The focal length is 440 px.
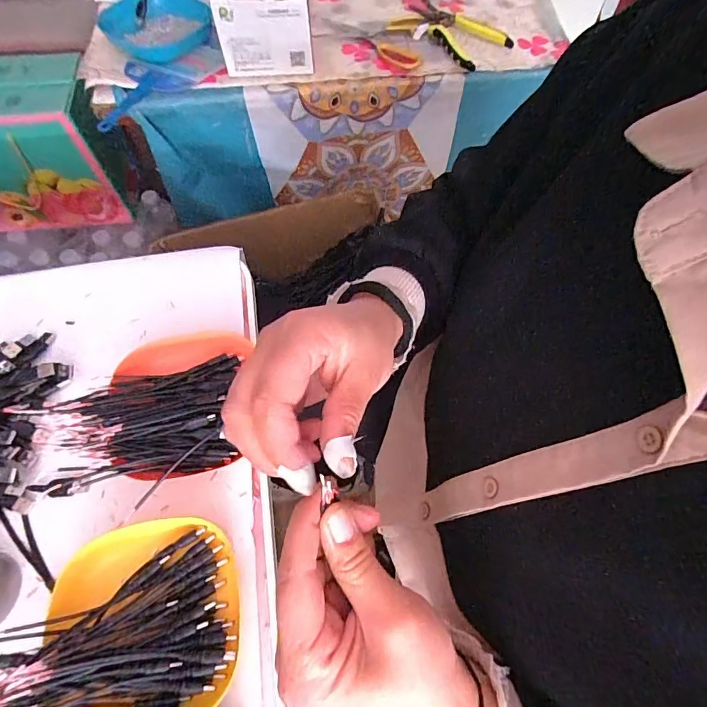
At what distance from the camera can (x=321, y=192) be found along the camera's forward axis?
795 mm

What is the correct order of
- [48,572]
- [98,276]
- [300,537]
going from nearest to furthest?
[300,537] < [48,572] < [98,276]

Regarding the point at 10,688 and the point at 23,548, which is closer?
the point at 10,688

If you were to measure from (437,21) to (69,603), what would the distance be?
0.85 meters

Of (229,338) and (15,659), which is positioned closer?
(15,659)

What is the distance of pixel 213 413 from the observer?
1.281ft

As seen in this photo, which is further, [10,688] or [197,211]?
[197,211]

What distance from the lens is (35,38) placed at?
2.457 ft

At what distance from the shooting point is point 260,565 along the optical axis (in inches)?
14.77

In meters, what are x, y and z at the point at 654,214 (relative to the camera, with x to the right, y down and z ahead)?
(0.108, -0.050, 0.149)

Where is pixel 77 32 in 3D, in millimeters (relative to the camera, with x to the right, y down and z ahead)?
(-448, -524, 740)

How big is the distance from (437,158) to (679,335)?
70.2cm

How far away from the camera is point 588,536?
277mm

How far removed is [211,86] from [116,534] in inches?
22.56

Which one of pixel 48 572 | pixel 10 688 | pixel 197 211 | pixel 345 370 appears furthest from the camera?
pixel 197 211

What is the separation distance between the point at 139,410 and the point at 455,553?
292 mm

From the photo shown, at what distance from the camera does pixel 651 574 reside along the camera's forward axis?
0.820 feet

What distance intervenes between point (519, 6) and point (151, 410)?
0.84 metres

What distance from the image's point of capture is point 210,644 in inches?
13.08

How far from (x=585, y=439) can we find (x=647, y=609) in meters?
0.12

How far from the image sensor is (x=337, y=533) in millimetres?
209

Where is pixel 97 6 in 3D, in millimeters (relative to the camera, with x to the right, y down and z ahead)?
(-391, -533, 694)

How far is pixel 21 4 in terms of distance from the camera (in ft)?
2.29
